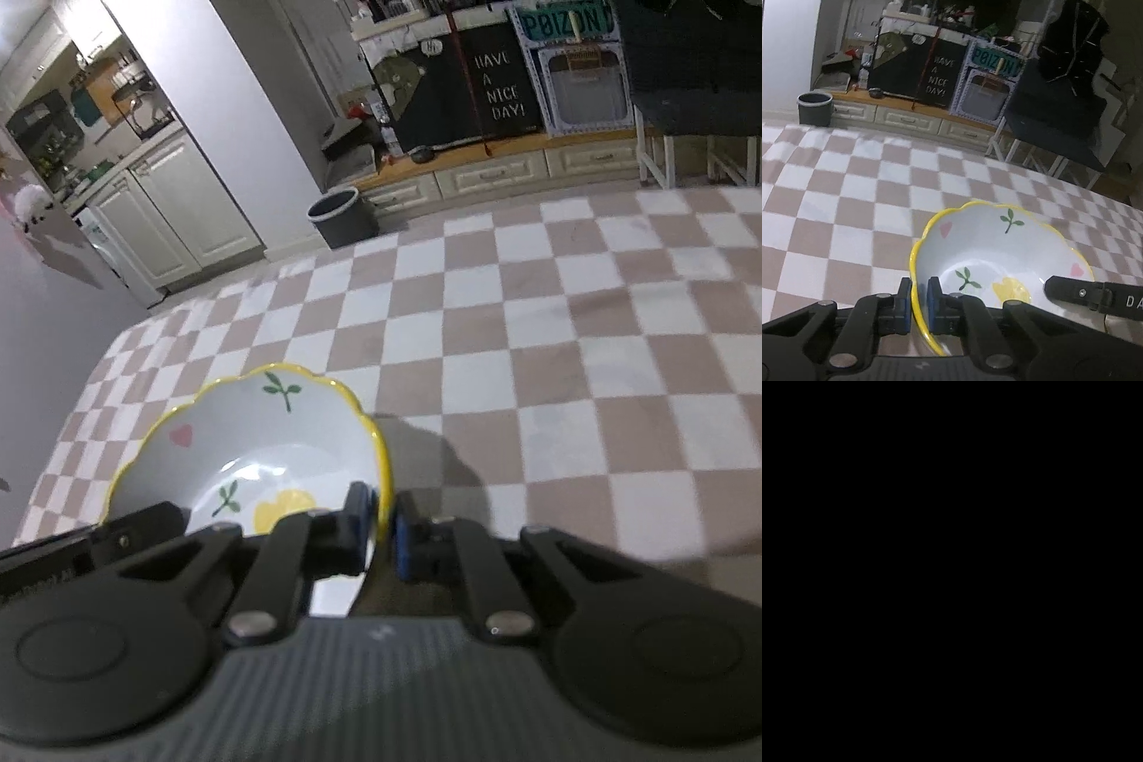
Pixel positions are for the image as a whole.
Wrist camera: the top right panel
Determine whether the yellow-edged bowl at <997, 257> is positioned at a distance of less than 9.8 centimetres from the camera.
nope
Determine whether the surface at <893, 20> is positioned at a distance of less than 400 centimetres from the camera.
yep
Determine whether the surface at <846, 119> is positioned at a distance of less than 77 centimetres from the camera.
nope
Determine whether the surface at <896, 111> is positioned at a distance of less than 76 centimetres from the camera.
nope
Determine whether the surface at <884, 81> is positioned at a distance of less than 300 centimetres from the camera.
yep
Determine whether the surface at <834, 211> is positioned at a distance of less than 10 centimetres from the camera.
nope
